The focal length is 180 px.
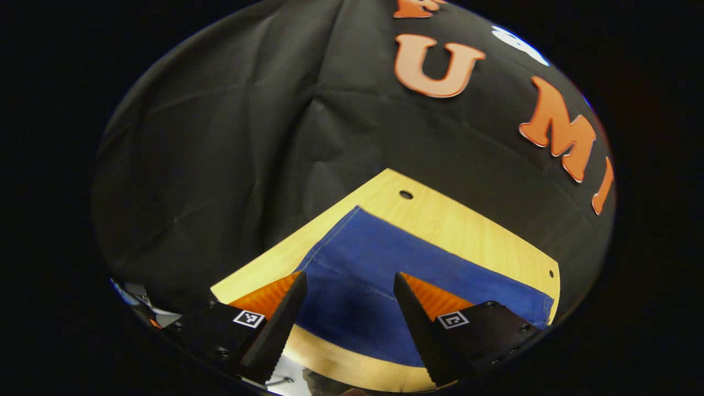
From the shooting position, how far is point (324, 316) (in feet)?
0.748

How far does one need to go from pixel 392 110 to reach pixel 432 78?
23.3 cm

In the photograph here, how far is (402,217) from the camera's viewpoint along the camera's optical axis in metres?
0.506

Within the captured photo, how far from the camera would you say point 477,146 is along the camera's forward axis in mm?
495

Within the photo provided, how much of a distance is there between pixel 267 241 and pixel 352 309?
86.5 centimetres

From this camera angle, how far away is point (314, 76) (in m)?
0.547

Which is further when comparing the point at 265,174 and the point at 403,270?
the point at 265,174

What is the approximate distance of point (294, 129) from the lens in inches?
26.48

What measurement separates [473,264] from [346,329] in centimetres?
37.8

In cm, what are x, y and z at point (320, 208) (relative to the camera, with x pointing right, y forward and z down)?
(-17.5, 100.2, 4.7)

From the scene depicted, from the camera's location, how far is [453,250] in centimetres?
41.6

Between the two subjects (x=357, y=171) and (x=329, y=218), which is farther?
(x=357, y=171)

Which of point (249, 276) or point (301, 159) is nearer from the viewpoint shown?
point (249, 276)

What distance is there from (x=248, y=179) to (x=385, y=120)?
0.612m

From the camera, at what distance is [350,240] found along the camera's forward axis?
1.287ft

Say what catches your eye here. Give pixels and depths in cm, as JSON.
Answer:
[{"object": "jeans", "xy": [352, 242], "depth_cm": 38.7}, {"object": "wooden table", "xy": [456, 220], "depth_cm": 54.8}]

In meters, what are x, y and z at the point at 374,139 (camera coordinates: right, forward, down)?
(0.101, 0.728, -0.308)

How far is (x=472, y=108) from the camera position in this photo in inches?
16.62
